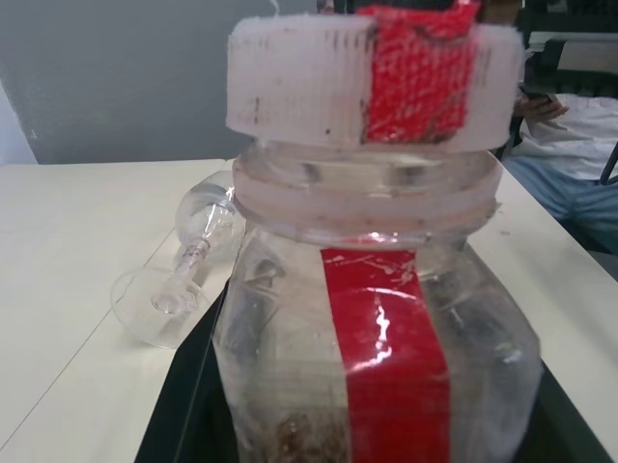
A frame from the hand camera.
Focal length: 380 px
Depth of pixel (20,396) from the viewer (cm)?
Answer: Approx. 25.3 centimetres.
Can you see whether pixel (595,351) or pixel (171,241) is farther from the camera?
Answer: Pixel (171,241).
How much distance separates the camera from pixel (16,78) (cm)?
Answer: Approx. 66.6 centimetres.
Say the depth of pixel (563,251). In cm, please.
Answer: Approx. 36.2 centimetres.
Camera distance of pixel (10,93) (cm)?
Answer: Approx. 68.0 centimetres.
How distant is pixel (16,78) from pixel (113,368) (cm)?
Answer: Approx. 66.5 centimetres.
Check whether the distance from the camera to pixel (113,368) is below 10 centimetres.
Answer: No.
